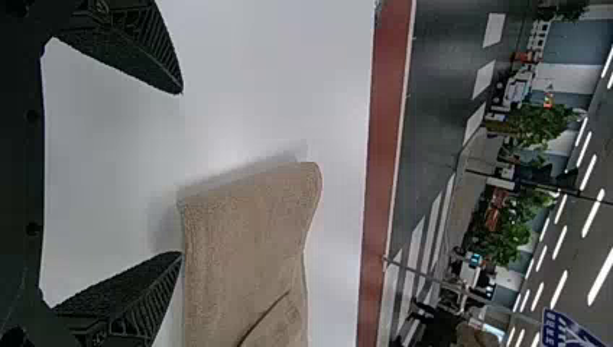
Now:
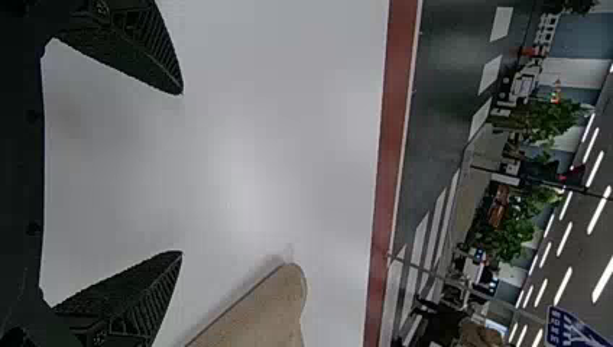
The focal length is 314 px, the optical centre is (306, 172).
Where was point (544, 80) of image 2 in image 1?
[537, 85]
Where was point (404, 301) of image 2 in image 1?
[401, 305]
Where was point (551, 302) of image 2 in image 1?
[547, 306]
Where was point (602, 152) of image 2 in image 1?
[595, 156]
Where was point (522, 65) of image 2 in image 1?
[515, 71]
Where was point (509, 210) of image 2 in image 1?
[505, 214]
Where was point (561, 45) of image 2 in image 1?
[553, 51]
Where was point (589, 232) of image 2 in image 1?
[583, 235]
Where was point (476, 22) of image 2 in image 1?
[470, 28]
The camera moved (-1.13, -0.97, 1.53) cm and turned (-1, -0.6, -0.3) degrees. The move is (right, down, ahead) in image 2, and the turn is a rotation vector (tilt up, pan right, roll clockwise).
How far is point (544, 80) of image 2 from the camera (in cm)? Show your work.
Match in image 1: (537, 85)
Lens distortion: small
With the camera's turn undone = (537, 85) rotated by (1, 0.6, 0.3) degrees = (544, 80)
Disparity in x = 544 - 544 = 0 px, too small to triangulate
Depth by eye ≈ 1218.2 cm
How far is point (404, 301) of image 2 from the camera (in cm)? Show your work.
Match in image 1: (401, 305)
Lens distortion: small
With the camera's turn undone = (401, 305) rotated by (1, 0.6, 0.3) degrees = (403, 299)
Disparity in y = 299 - 301 = -2 px, too small to triangulate
Depth by eye ≈ 510.0 cm
